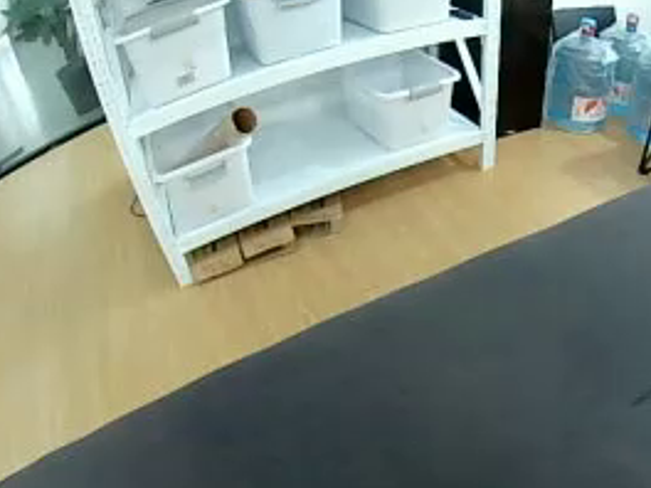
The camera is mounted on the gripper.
Which of point 220,235 and point 521,299 is the camera farther from?
a. point 220,235 b. point 521,299
a

need distance point 457,454 to point 166,178
a. 2464 mm b. 1266 mm c. 650 mm
b

I want to know how far point 519,269 is from point 632,220.
a. 143 mm b. 16 mm c. 34 mm d. 70 mm
a

Check which of point 519,269 and point 235,198 is farther from the camera.
a. point 519,269 b. point 235,198
b

Point 235,198 from point 220,235, distance?
a. 57 mm b. 121 mm
b

Compute the depth of point 457,454 in camera coordinates.
a. 303 mm b. 211 mm c. 147 mm
a

Is point 166,178 or point 632,220 the nearer one?
a. point 166,178 b. point 632,220
b

